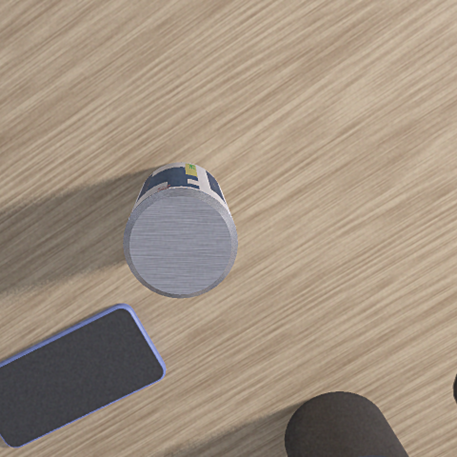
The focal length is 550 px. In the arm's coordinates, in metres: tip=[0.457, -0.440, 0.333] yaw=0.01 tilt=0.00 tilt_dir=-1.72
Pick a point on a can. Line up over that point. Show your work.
Can: at (180, 232)
Going straight down, the gripper lands at: (181, 157)
Gap right in the image ~ 0.000 m
Gap up in the image ~ -0.028 m
Image right, in the arm's axes = (cos(yaw), sin(yaw)) = (cos(0.01), sin(0.01)) = (1.000, 0.010)
Image up, in the arm's axes = (-sin(yaw), cos(yaw)) = (-0.010, 1.000)
Move = gap right * image right + gap up * image up = 0.000 * (1.000, 0.010) + (-0.028) * (-0.010, 1.000) = (0.000, -0.028) m
Target = tip + move = (0.457, -0.440) + (0.000, -0.028) = (0.457, -0.468) m
Length of the move = sqrt(0.000**2 + (-0.028)**2) = 0.028 m
Lined up already (within 0.02 m)? 0.028 >= 0.02, so no
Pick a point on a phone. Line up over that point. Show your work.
Phone: at (68, 376)
Going straight down, the gripper lands at: (181, 157)
Gap right in the image ~ -0.093 m
Gap up in the image ~ -0.181 m
Image right, in the arm's axes = (cos(yaw), sin(yaw)) = (cos(0.01), sin(0.01)) = (1.000, 0.010)
Image up, in the arm's axes = (-sin(yaw), cos(yaw)) = (-0.010, 1.000)
Move = gap right * image right + gap up * image up = -0.093 * (1.000, 0.010) + (-0.181) * (-0.010, 1.000) = (-0.091, -0.182) m
Target = tip + move = (0.457, -0.440) + (-0.091, -0.182) = (0.366, -0.622) m
Length of the move = sqrt((-0.091)**2 + (-0.182)**2) = 0.203 m
Lined up already (within 0.02 m)? 0.203 >= 0.02, so no
